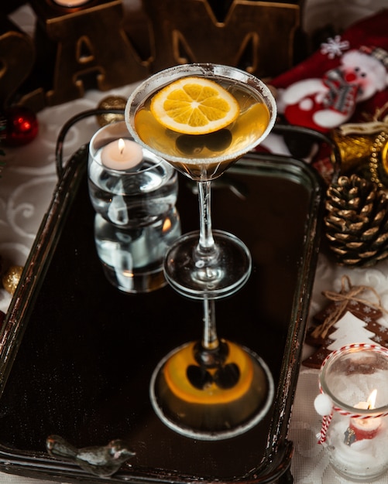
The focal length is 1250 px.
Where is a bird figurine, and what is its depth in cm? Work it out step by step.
Position in the image: (91, 455)
Edge pixels: (46, 448), (132, 456)
Size in the image = √((132 - 46)² + (456 - 448)²) = 86 px
Actual size ≈ 5.7 cm
Depth = focal length × actual size / size in the image = 1250 × 5.7 / 86 = 82.8 cm
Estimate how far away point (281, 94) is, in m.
1.121
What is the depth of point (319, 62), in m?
1.140
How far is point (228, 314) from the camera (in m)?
0.950
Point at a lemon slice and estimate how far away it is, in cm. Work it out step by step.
Position in the image: (194, 106)
Edge pixels: (151, 104), (238, 108)
Size in the image = √((238 - 151)² + (108 - 104)²) = 87 px
Actual size ≈ 6.2 cm
Depth = focal length × actual size / size in the image = 1250 × 6.2 / 87 = 89.1 cm
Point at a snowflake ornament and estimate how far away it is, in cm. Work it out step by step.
Position in the image: (334, 47)
Edge pixels: (321, 51), (348, 42)
Size in the image = √((348 - 321)² + (51 - 42)²) = 28 px
Actual size ≈ 2.7 cm
Depth = focal length × actual size / size in the image = 1250 × 2.7 / 28 = 120.5 cm
